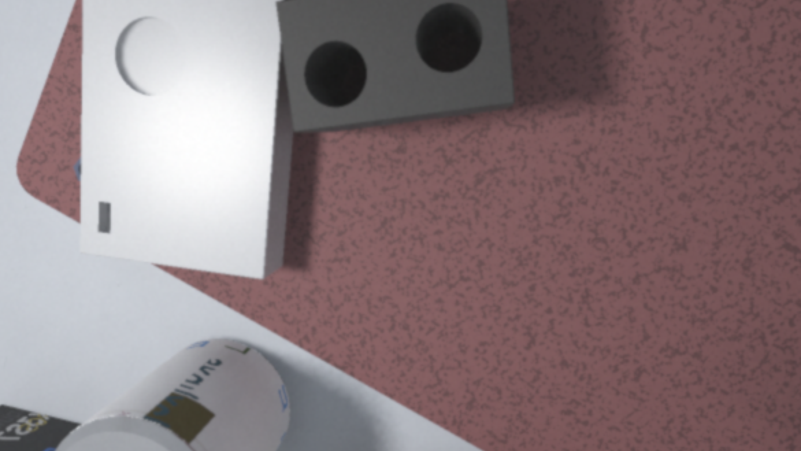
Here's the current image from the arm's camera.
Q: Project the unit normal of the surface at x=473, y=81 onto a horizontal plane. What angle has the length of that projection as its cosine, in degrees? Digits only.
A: 90
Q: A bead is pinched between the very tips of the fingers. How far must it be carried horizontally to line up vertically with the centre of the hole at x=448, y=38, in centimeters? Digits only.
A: 10
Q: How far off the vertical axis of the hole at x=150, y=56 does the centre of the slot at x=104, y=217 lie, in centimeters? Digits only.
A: 8
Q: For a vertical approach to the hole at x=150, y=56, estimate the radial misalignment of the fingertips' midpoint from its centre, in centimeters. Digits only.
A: 16
